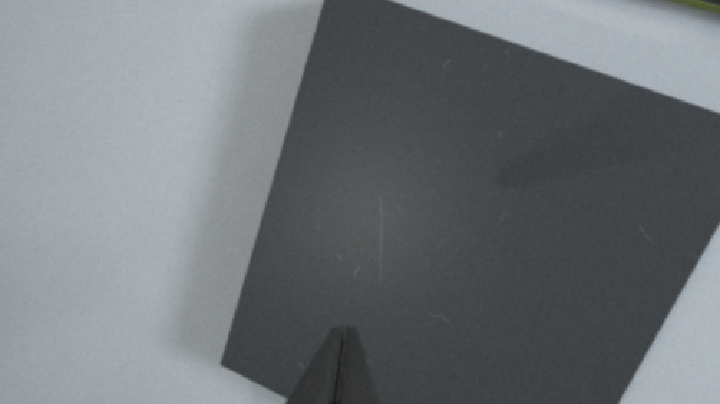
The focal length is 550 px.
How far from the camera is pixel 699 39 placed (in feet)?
0.728

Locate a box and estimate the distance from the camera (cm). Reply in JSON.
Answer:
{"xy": [478, 227], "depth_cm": 22.8}

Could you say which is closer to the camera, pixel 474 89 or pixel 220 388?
pixel 474 89

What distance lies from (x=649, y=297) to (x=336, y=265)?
13.0 centimetres

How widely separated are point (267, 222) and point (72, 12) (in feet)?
0.564

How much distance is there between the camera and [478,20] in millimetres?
246

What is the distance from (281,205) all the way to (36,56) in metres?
0.188

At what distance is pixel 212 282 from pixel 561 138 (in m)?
0.210

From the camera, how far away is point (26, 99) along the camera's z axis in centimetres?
33.3

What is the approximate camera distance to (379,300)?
24.9 cm

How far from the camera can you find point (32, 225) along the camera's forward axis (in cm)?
35.5

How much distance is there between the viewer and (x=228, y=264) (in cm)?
31.7

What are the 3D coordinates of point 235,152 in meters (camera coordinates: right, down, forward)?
(-0.067, -0.027, 0.299)

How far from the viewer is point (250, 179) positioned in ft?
0.986

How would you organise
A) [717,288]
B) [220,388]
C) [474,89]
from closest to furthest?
1. [474,89]
2. [717,288]
3. [220,388]

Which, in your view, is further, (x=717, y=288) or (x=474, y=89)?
(x=717, y=288)

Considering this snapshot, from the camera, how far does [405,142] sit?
0.751ft

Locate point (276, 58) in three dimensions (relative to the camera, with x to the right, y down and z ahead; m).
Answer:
(-0.042, -0.073, 0.280)
